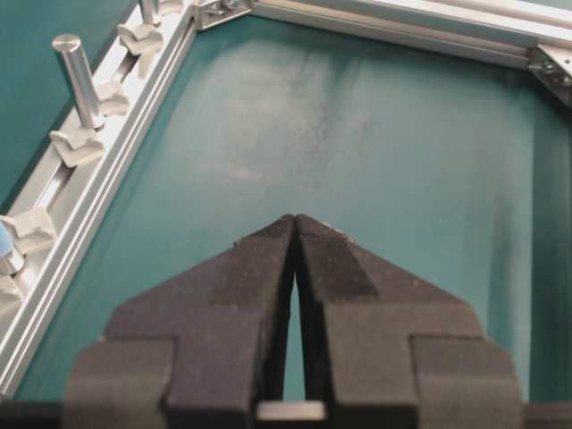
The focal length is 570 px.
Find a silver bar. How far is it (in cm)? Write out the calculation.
Position in the image: (66, 45)
Edges: (68, 85), (91, 76)
Size in the image = sqrt((91 - 68)^2 + (85 - 76)^2) = 25 px
Physical size ≈ 1.1 cm
Depth = focal length * physical size / size in the image = 570 * 1.1 / 25 = 25.1 cm
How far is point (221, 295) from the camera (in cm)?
8.8
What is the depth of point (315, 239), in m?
0.124
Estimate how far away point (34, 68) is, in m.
0.338
